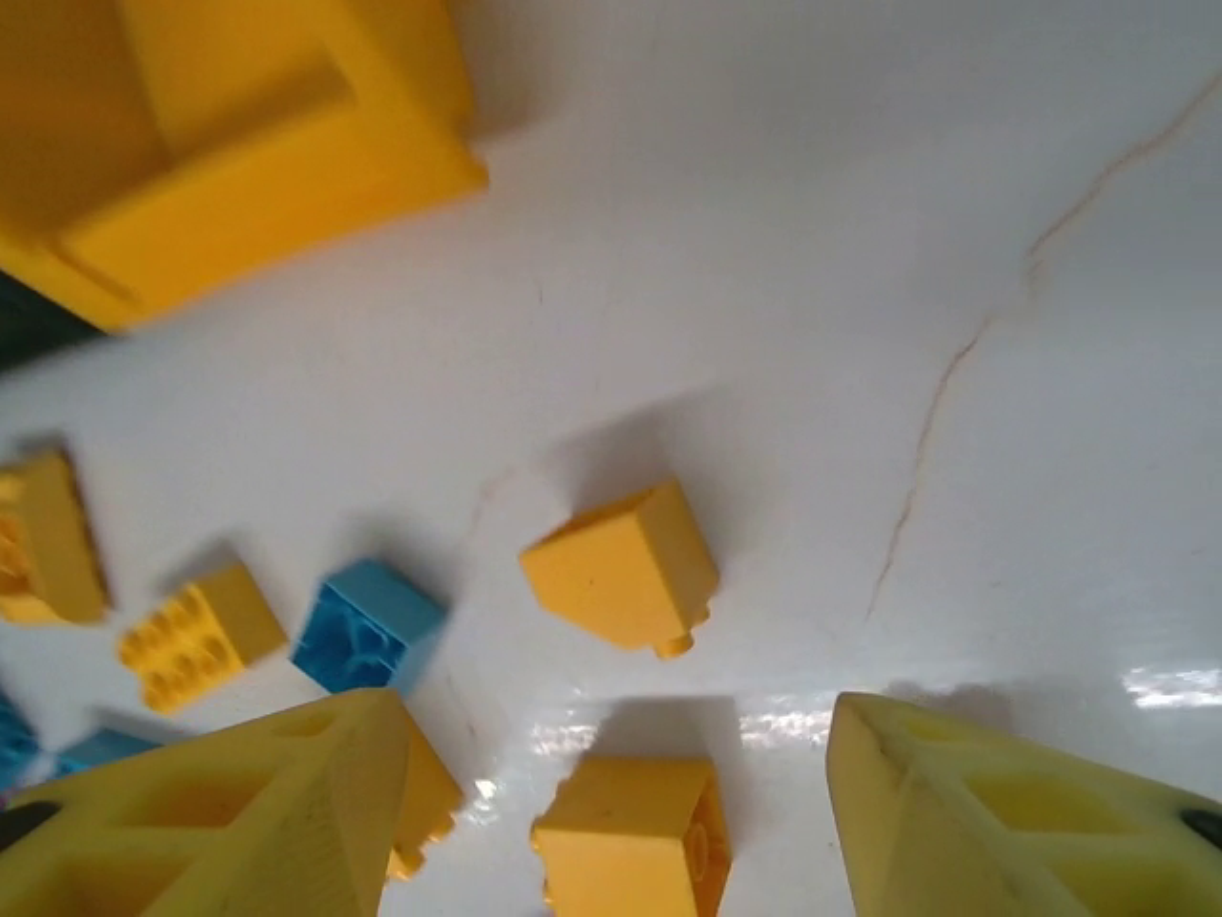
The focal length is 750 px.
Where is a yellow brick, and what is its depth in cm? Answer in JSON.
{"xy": [634, 833], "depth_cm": 17.4}
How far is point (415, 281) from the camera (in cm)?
19.9
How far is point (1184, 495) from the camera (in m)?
0.147
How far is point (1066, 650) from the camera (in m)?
0.161
